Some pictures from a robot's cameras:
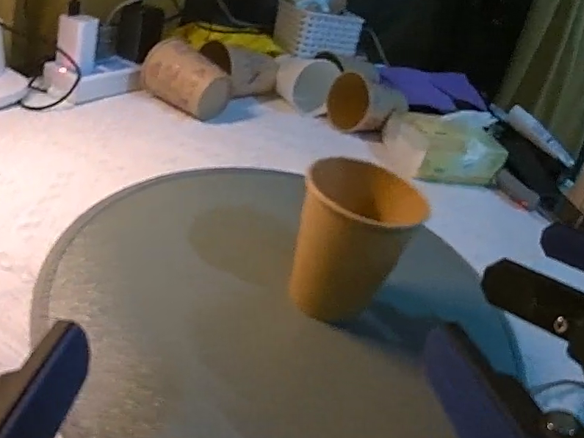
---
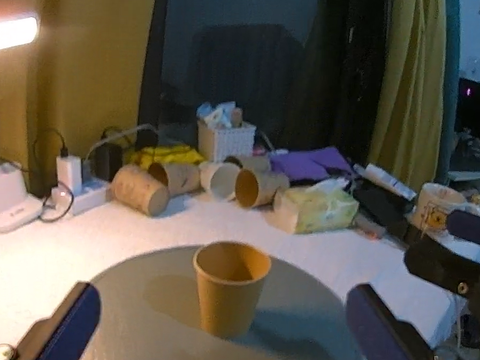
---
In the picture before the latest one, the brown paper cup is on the left.
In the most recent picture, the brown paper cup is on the left.
